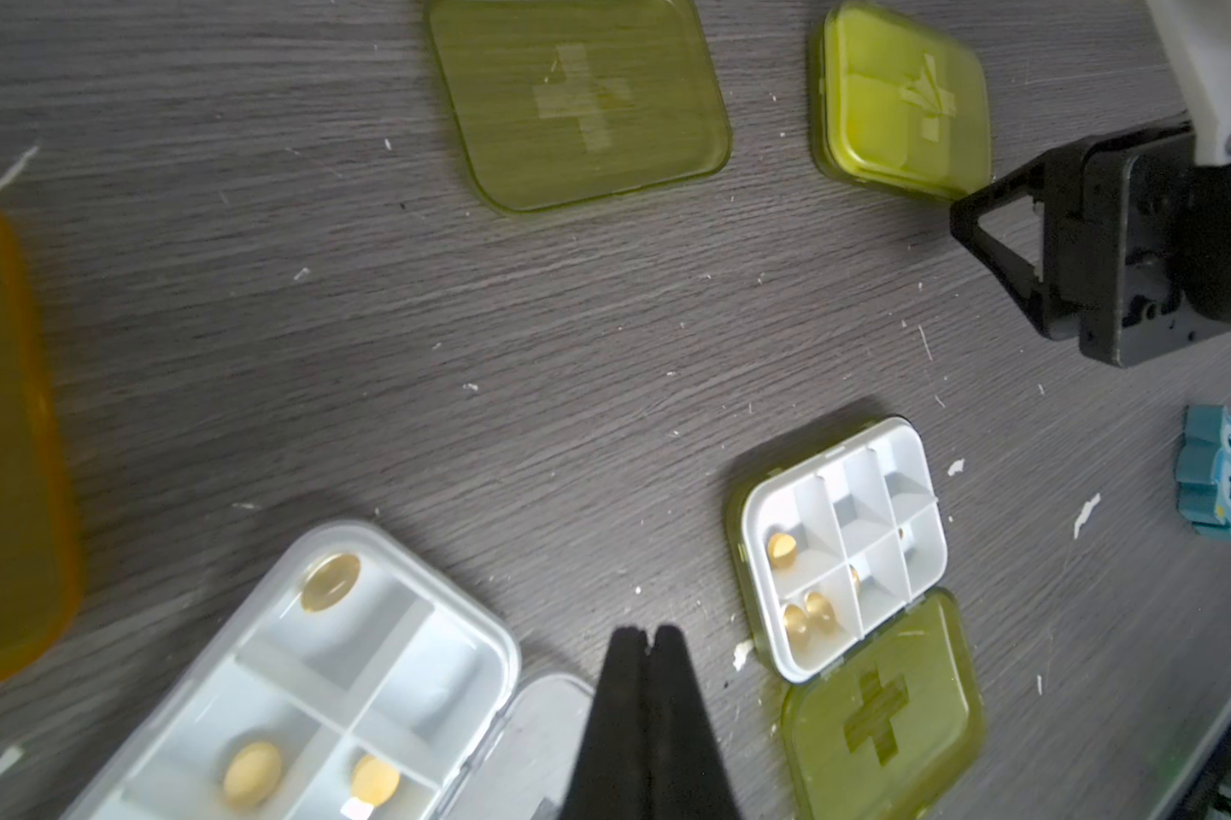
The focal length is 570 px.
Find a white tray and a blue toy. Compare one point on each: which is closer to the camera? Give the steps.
White tray: pixel (856, 506), depth: about 21.6 cm
Blue toy: pixel (1215, 460), depth: about 35.9 cm
Depths: 21.6 < 35.9
Closer to the camera: white tray
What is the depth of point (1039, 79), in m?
0.341
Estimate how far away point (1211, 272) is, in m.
0.170
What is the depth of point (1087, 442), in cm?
32.6
